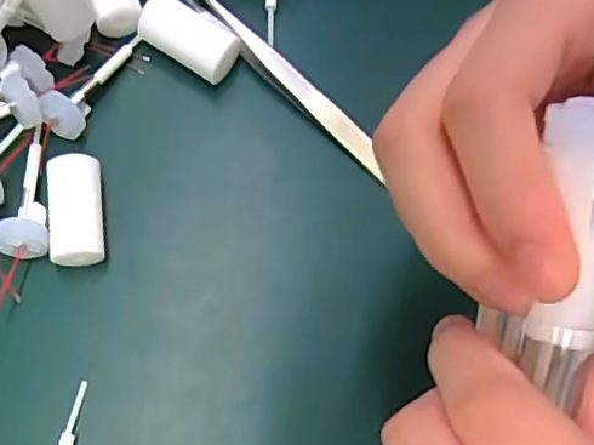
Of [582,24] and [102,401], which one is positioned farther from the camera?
[102,401]

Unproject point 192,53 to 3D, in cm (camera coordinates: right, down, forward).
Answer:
(-4.4, -6.9, 28.7)

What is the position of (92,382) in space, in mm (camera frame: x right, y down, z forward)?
(-78, 61, 248)

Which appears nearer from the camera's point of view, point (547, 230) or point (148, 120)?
point (547, 230)

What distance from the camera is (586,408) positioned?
0.492 ft

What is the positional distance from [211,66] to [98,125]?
53mm

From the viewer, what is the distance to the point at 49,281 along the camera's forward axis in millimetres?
259

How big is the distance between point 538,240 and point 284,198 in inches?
6.03

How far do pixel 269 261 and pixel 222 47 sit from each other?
0.298ft

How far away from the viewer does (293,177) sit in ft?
0.935

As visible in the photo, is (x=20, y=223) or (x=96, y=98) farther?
(x=96, y=98)

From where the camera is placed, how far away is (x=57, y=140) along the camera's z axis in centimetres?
27.6

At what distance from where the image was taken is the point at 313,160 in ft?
0.945

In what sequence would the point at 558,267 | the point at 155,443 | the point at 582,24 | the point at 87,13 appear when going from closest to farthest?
the point at 558,267, the point at 582,24, the point at 155,443, the point at 87,13

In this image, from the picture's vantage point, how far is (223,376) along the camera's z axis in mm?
253

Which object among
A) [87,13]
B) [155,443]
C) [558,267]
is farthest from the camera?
[87,13]

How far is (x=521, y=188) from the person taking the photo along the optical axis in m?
0.139

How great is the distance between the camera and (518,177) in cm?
14.0

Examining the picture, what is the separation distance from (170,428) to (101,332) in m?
0.046

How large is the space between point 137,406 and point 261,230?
0.277 ft

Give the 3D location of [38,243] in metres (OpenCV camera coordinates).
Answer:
(-0.099, 0.008, 0.252)

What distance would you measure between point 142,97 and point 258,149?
0.181 feet

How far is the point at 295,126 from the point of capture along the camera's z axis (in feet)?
0.961
